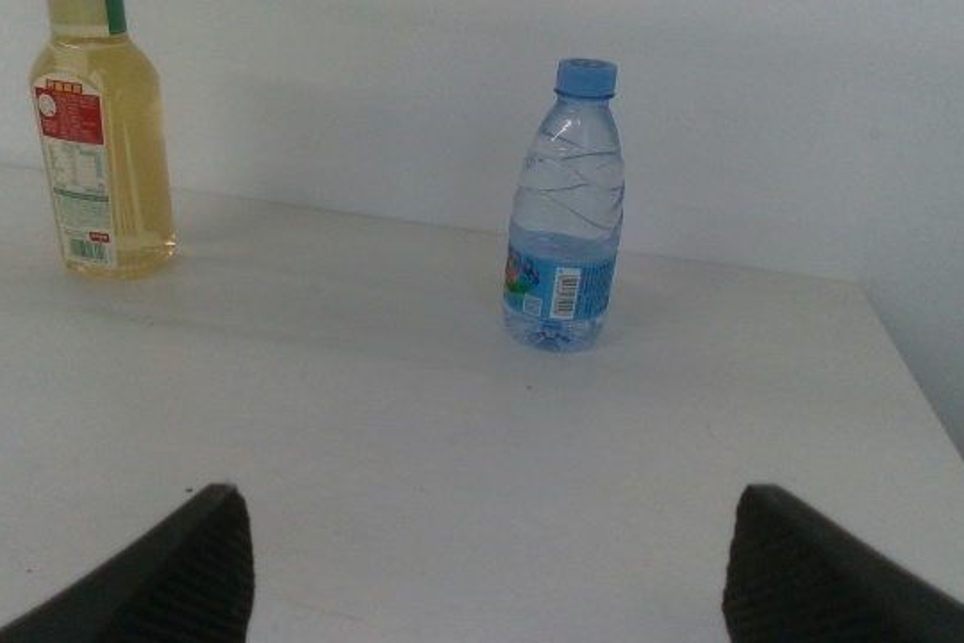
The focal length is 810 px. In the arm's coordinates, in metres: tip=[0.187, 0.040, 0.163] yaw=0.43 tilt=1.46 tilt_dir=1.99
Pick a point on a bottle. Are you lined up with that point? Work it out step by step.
Bottle: at (566, 220)
Going straight down, the gripper lands: below the picture
Error right in the picture ≈ 0.064 m
Error up in the picture ≈ 0.340 m
Picture right, in the arm's axes = (cos(yaw), sin(yaw)) = (cos(0.43), sin(0.43)) = (0.909, 0.417)
Picture up, in the arm's axes = (-sin(yaw), cos(yaw)) = (-0.417, 0.909)
Move = error right · picture right + error up · picture up = 0.064 · (0.909, 0.417) + 0.340 · (-0.417, 0.909) = (-0.084, 0.336) m
Target = tip + move = (0.187, 0.040) + (-0.084, 0.336) = (0.103, 0.376) m
Distance to move = √((-0.084)² + 0.336²) = 0.346 m
Lined up (within 0.02 m)? 0.346 ≥ 0.02, so no
